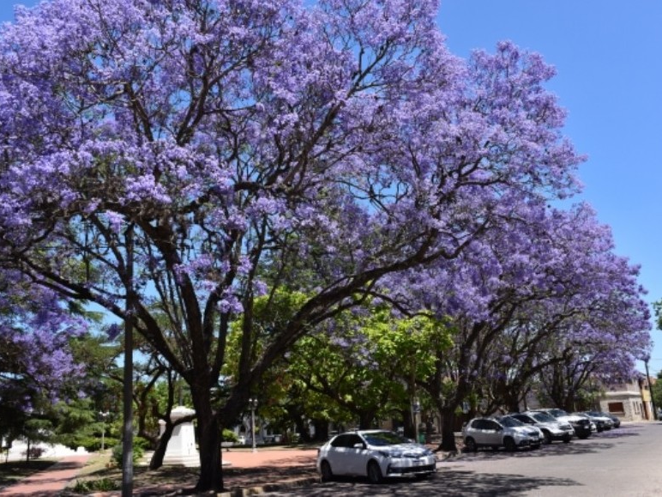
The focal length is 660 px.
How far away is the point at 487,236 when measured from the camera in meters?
17.5

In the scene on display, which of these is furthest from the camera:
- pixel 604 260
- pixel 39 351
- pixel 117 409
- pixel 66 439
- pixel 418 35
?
pixel 117 409

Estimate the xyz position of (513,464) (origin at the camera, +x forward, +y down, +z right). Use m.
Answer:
(20.18, 6.63, 5.59)

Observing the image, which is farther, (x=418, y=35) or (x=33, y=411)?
(x=33, y=411)

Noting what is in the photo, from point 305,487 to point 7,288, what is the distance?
31.8 feet

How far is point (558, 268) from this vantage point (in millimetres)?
24008

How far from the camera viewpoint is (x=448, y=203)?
52.9 ft

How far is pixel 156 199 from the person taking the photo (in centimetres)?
1188

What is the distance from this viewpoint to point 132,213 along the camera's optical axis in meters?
12.6

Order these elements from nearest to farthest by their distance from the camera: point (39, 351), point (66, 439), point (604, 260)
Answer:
point (39, 351), point (604, 260), point (66, 439)

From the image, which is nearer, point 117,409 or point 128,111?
point 128,111

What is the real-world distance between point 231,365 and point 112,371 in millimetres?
6952

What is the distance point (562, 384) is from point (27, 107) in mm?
48298

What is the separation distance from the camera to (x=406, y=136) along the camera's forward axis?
50.0ft

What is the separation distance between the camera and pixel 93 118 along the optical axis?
1327 centimetres

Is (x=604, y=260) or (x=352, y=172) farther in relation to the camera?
(x=604, y=260)

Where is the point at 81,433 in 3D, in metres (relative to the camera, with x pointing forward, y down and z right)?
(37.94, 10.74, -14.44)

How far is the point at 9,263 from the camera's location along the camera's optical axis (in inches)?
535

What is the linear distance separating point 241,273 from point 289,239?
2.40 m

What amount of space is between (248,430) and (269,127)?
57.9 meters

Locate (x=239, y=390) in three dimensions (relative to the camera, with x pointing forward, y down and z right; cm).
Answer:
(1610, 350, -224)

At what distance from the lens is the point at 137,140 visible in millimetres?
12702

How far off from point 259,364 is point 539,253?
10.2 meters
